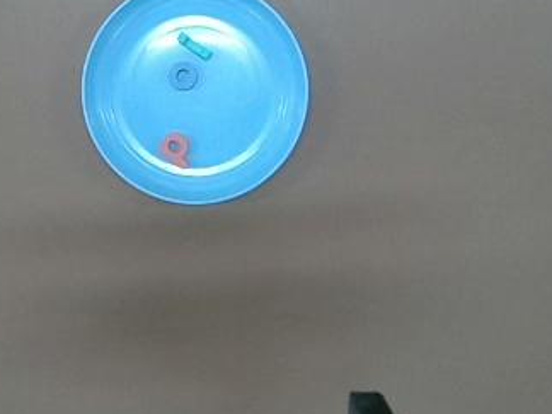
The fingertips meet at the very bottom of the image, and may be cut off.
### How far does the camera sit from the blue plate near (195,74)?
roughly 0.587 m

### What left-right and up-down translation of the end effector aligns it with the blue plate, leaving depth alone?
0.007 m to the right / 0.098 m up

